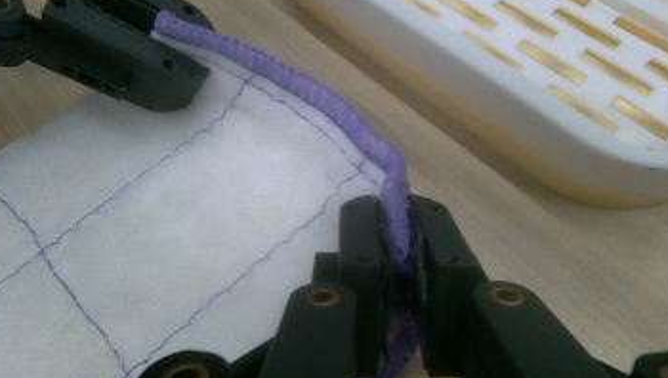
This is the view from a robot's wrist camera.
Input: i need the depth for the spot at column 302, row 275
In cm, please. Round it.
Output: 10cm.
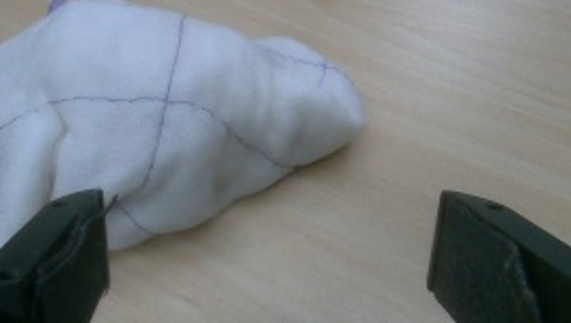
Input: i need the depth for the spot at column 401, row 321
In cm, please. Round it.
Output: 14cm.
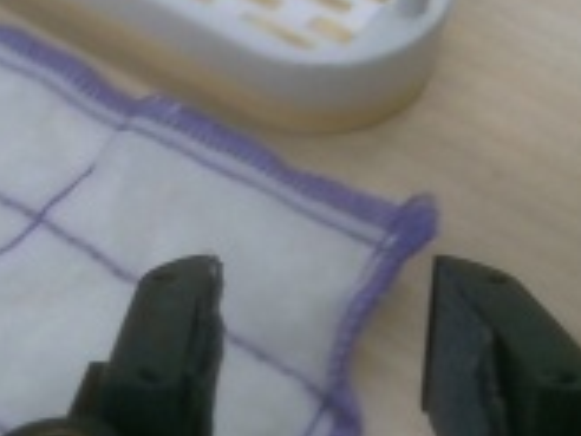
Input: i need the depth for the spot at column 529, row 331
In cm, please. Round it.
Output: 8cm.
